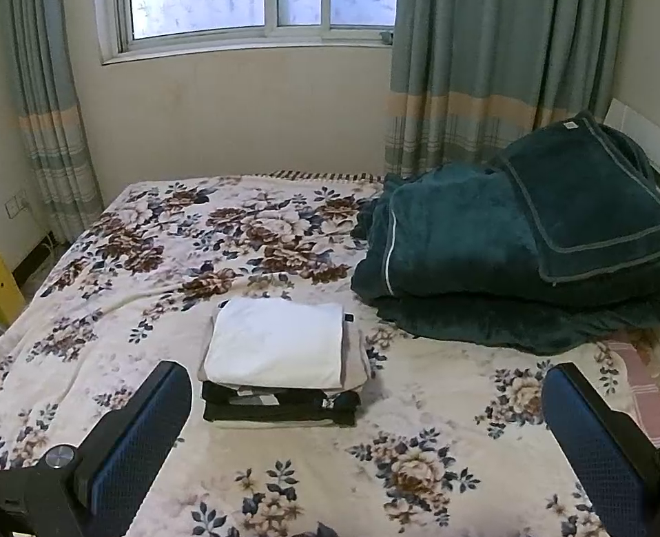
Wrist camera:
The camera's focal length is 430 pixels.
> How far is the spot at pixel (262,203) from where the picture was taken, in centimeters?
Looks like 144.0cm.
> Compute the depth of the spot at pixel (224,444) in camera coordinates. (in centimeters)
Roughly 76.6cm.
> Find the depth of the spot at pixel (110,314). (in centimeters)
I'd say 103.9cm.
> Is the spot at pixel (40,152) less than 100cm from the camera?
No.
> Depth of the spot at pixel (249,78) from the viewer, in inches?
Maybe 62.2in.
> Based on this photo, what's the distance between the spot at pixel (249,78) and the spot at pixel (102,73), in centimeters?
About 76.8cm apart.
